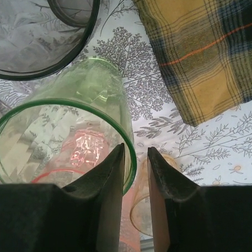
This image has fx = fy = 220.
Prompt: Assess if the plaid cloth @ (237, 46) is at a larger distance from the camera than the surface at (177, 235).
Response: yep

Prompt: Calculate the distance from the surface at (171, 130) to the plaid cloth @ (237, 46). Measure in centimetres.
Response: It comes to 12.1 centimetres.

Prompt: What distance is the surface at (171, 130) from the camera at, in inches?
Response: The depth is 10.7 inches.

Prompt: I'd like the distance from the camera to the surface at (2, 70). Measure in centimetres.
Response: The depth is 10.4 centimetres.

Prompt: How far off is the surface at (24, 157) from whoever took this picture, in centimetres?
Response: I'd estimate 14.9 centimetres.

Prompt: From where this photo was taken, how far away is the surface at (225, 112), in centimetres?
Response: Depth: 25.4 centimetres.

